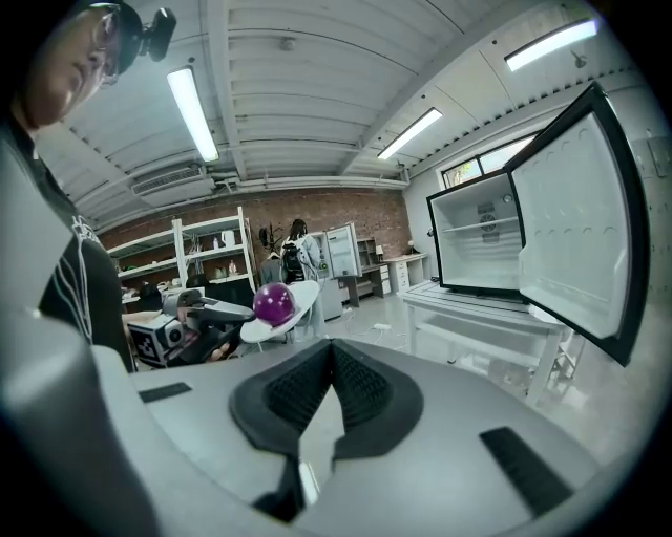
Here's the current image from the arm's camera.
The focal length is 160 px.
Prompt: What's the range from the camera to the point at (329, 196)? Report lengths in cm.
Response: 334.9cm.

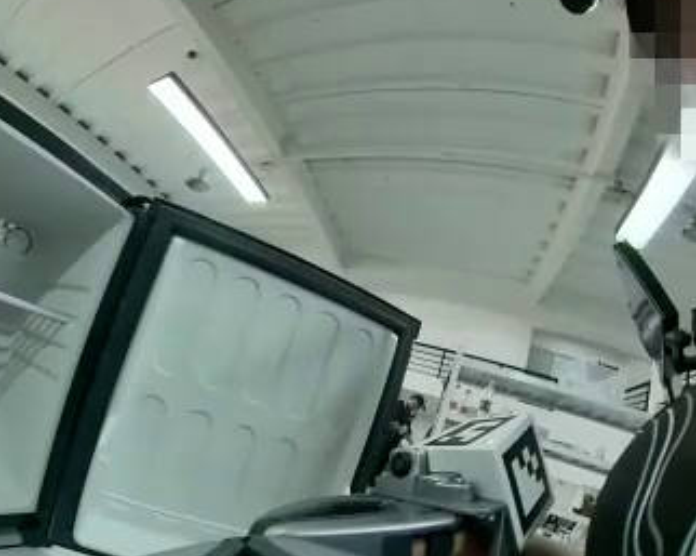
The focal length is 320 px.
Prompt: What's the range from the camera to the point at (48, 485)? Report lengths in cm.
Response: 22.0cm.

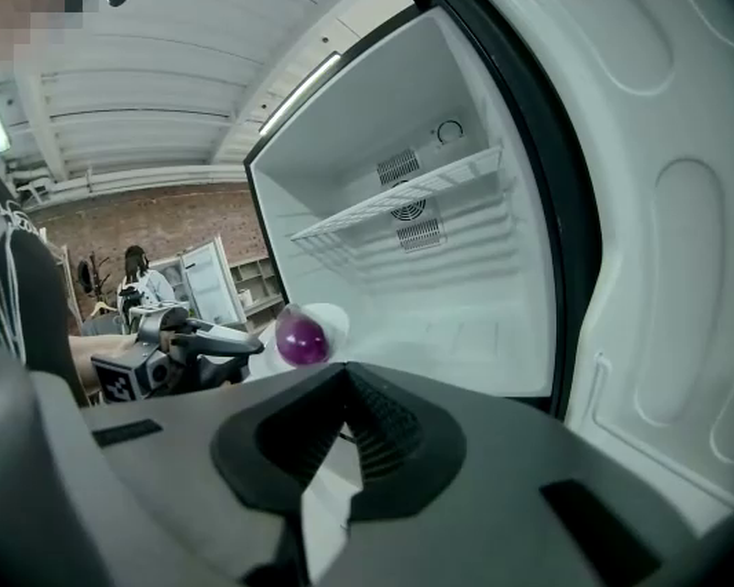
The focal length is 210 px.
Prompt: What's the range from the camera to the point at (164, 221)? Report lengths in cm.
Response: 180.5cm.

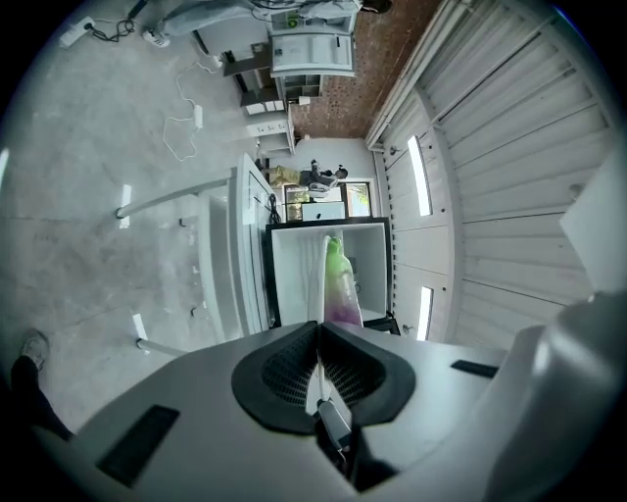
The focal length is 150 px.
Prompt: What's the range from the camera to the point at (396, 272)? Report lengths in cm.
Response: 329.9cm.

